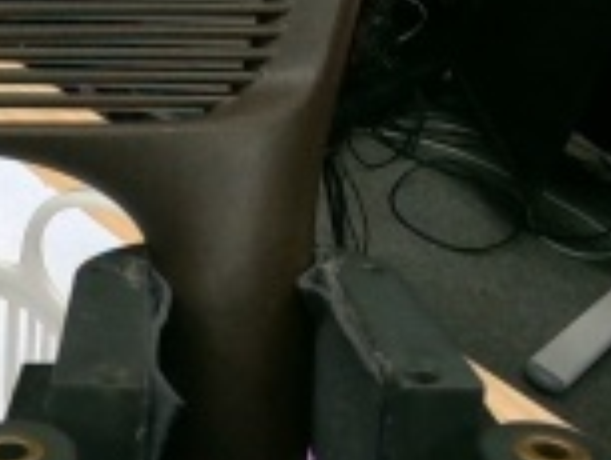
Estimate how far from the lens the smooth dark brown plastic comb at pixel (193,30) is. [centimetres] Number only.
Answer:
8.7
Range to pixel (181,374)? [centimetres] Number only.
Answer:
8.7
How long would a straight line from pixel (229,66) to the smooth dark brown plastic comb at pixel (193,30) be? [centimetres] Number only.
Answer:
0.5
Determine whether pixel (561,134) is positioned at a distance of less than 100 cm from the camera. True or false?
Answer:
false
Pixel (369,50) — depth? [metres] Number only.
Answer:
2.022
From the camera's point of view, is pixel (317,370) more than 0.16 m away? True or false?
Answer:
false
